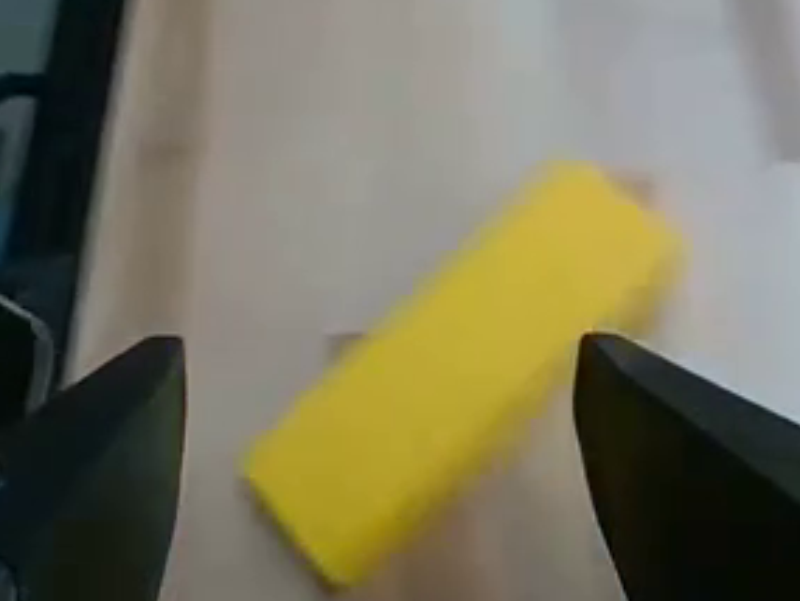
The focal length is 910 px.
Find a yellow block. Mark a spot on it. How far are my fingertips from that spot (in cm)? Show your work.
Where the fingertips would meet: at (377, 377), depth ≈ 10.9 cm
Yellow block: at (430, 394), depth ≈ 14.2 cm
Forward = object depth − fingertip depth = 14.2 − 10.9 = 3.3 cm
Right of the fingertips ≈ 1.1 cm
Down from the fingertips ≈ 0.8 cm
Straight-line distance = √(forward² + right² + down²) = √(3.3² + 1.1² + 0.8²) = 3.6 cm
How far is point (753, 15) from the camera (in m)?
0.168
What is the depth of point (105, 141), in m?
0.207
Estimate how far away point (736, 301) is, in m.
0.147
